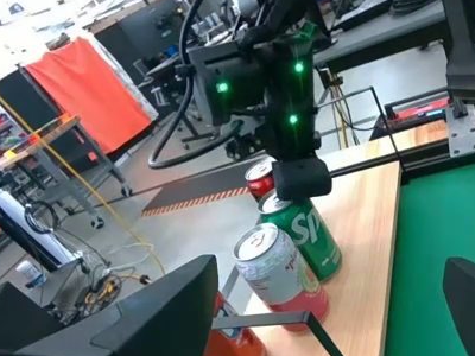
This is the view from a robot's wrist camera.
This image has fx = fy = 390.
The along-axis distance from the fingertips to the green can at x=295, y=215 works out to 12 in.
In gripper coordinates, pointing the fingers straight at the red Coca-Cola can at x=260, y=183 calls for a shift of 2 in left and 4 in down.
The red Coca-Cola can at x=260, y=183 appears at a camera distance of 21 in.
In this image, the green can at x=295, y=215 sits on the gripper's left.
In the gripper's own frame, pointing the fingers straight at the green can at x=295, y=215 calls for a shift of 1 in left and 4 in down.
